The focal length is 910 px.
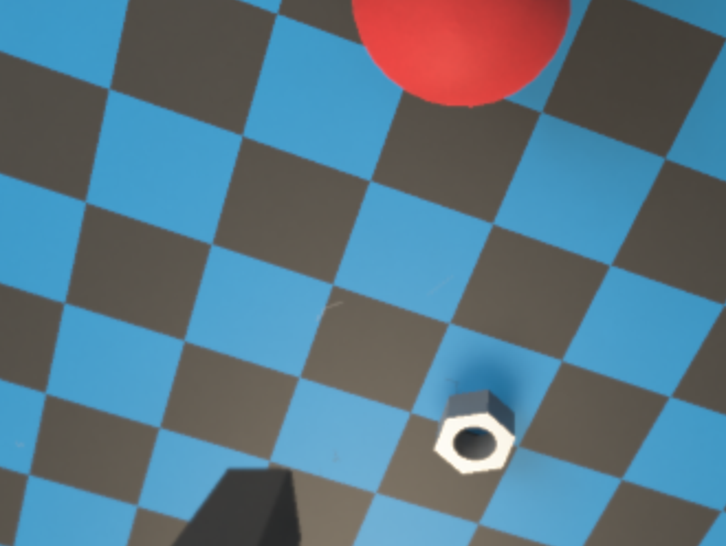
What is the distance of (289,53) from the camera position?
0.176 m

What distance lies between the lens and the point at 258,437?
228 millimetres

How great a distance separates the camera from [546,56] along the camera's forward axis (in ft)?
0.460

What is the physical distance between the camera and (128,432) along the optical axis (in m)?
0.233

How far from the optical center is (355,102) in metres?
0.179

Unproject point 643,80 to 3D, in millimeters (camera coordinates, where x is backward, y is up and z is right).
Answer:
(-166, 37, 54)

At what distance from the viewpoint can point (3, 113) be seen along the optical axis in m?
0.193

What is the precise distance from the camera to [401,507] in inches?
9.20

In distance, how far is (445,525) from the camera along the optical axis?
23.5 centimetres

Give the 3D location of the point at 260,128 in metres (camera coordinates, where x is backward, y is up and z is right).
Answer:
(-0.185, 0.029, -0.020)
